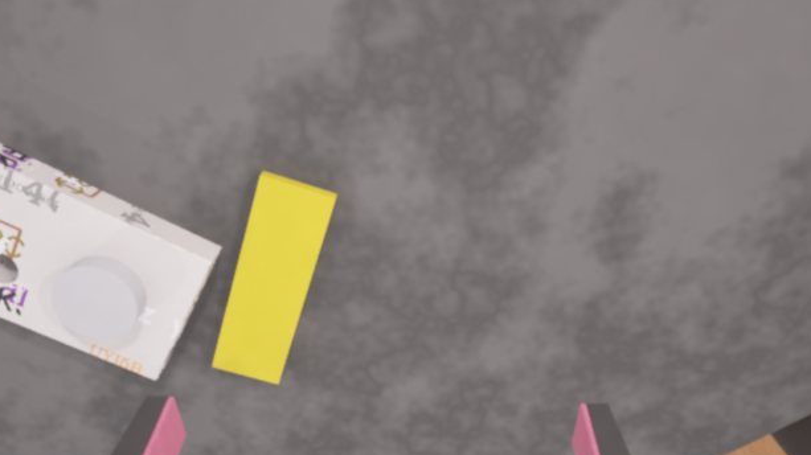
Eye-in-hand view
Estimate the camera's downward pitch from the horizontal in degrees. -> 67 deg
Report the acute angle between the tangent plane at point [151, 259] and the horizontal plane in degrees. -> 0 deg
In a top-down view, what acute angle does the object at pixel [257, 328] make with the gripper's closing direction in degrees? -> 72 deg
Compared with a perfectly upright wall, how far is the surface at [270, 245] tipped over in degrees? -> 90 deg
